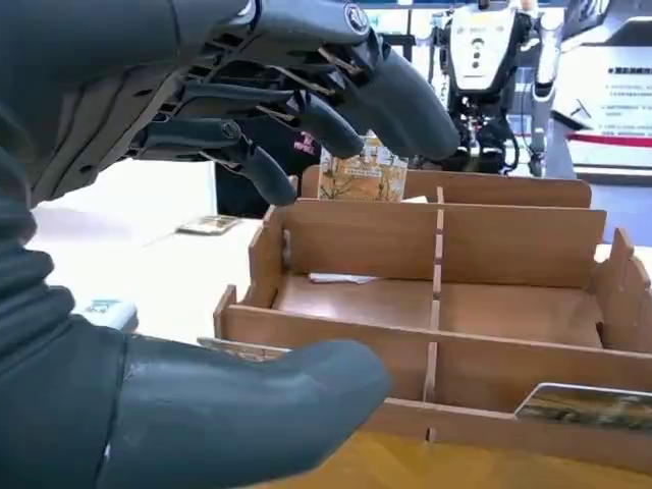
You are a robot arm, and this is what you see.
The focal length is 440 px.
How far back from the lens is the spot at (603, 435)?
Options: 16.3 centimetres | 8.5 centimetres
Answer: 16.3 centimetres
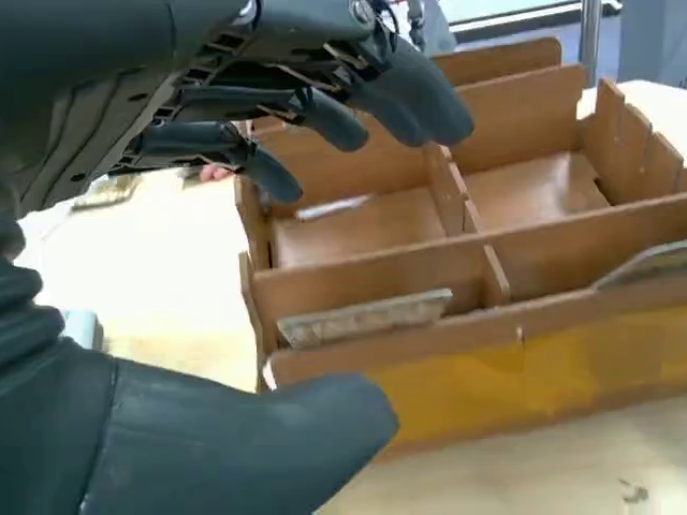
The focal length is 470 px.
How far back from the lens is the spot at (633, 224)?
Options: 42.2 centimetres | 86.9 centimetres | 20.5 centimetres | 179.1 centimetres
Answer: 20.5 centimetres
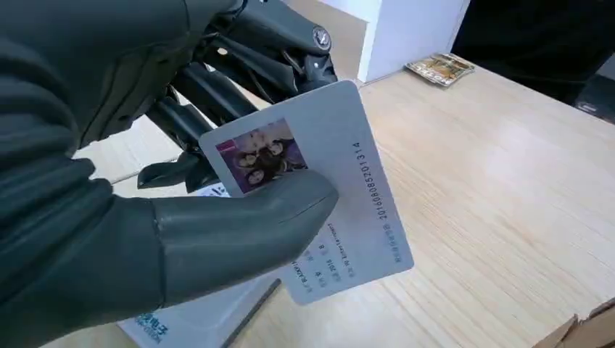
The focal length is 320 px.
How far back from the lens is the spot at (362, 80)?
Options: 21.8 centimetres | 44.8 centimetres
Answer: 44.8 centimetres
